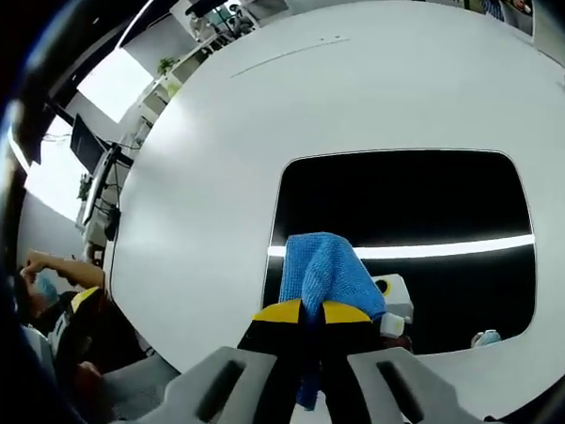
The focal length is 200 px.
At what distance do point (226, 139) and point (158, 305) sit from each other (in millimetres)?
251

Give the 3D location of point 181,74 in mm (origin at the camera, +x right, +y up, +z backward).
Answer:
(-1898, 2477, -2618)

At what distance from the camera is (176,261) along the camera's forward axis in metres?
0.22

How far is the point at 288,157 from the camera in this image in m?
0.20

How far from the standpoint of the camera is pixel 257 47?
0.44 meters

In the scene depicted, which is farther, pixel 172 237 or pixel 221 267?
pixel 172 237

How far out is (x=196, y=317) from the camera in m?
0.18

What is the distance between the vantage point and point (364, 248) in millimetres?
128

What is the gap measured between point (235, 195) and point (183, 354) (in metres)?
0.20

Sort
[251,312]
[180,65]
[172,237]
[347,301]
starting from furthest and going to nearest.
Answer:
[180,65] > [172,237] > [251,312] > [347,301]

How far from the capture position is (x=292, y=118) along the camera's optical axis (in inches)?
8.51

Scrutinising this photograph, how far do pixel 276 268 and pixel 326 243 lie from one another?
5.7 centimetres

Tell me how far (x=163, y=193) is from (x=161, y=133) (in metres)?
0.32

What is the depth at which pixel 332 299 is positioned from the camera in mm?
101

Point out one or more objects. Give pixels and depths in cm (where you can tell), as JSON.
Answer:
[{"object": "blue cloth", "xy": [322, 266], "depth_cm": 10.6}, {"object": "mirror", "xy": [402, 200]}]

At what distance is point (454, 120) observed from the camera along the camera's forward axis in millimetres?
125

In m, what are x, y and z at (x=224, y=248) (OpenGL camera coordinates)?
(-0.058, -0.036, -0.190)

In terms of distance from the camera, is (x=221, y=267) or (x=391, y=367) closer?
(x=391, y=367)
